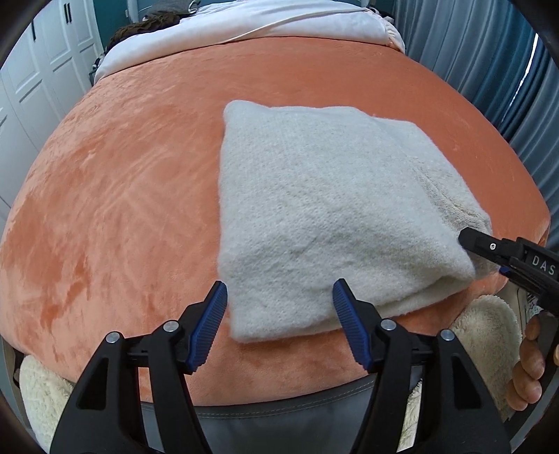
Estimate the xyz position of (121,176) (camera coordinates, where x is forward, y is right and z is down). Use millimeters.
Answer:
(232, -218, -70)

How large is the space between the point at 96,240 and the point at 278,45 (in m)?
0.805

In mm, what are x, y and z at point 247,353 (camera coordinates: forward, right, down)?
(148, -25, 100)

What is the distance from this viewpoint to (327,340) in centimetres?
15.6

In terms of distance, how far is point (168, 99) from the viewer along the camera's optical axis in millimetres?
344

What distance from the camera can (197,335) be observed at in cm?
7.1

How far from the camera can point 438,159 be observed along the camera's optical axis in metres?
0.180

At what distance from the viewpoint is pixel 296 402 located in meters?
0.130

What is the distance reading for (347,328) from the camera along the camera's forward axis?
8.7 cm

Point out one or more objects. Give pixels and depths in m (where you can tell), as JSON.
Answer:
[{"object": "folded off-white fuzzy knit garment", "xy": [324, 209], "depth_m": 0.134}, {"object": "white duvet", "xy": [244, 31]}, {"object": "orange plush bed cover", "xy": [122, 195], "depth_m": 0.216}]

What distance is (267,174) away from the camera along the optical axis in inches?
6.17

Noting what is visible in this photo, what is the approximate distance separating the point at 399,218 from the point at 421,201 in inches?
1.66

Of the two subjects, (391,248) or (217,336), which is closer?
(391,248)

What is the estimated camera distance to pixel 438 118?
1.235 feet

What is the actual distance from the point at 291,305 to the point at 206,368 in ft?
0.305

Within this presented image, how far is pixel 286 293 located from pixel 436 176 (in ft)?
0.588

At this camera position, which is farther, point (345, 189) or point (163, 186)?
point (163, 186)

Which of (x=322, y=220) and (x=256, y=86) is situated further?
(x=256, y=86)
